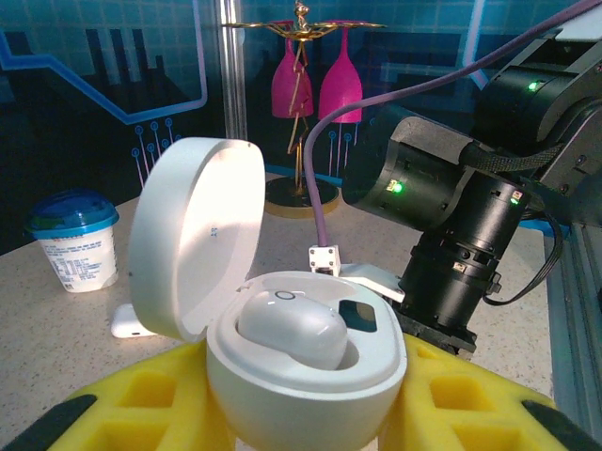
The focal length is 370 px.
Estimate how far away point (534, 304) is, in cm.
44.5
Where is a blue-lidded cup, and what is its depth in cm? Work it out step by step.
Pixel: (71, 223)
Edges: (54, 195), (113, 283)
Size in the image = sqrt((113 - 54)^2 + (283 - 195)^2) = 106 px
Physical size ≈ 13.0 cm
Distance = focal length * physical size / size in the image = 370 * 13.0 / 106 = 45.4 cm
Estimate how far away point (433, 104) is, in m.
0.679
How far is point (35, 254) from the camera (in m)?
0.537
